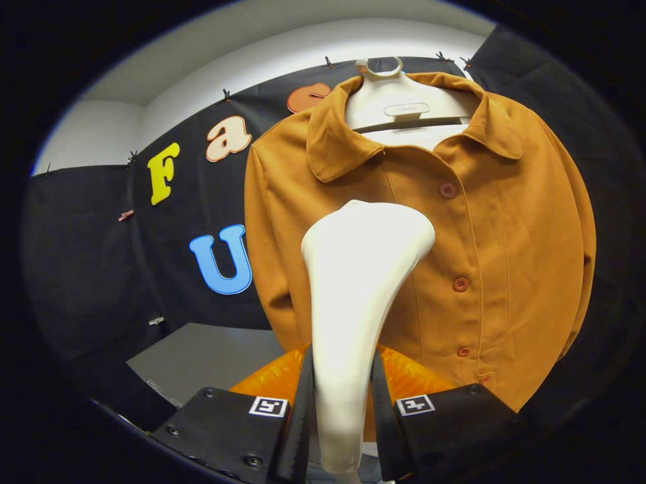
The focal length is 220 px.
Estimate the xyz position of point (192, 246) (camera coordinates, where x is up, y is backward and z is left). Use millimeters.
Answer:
(-16, -906, 617)

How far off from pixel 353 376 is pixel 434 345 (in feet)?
0.564

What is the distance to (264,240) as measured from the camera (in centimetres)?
26.6

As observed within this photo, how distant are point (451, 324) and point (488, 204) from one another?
0.516 ft

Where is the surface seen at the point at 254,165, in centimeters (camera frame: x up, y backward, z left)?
(11.3, -26.0, 9.1)

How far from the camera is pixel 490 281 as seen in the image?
0.181 metres

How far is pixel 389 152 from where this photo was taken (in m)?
0.185

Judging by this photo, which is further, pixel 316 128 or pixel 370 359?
pixel 316 128

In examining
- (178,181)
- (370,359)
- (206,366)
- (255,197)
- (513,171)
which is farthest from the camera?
(178,181)

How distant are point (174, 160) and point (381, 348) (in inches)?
48.43

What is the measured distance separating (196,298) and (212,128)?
946mm

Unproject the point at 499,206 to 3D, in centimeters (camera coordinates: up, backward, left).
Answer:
(4.6, -17.1, -18.0)

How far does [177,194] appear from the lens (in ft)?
2.897

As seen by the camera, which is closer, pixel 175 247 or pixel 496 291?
pixel 496 291

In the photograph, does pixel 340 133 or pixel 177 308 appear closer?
pixel 340 133

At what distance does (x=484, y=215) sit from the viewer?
179 millimetres

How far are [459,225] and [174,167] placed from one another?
1.197m

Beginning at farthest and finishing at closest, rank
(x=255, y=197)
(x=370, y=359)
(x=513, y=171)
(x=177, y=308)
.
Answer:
(x=177, y=308), (x=255, y=197), (x=513, y=171), (x=370, y=359)

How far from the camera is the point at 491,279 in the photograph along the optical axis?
18.1cm

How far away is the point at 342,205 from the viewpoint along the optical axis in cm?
22.3

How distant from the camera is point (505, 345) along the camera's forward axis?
0.552 feet

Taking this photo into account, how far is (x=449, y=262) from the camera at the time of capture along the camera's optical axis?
0.645 feet

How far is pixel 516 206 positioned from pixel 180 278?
4.127ft
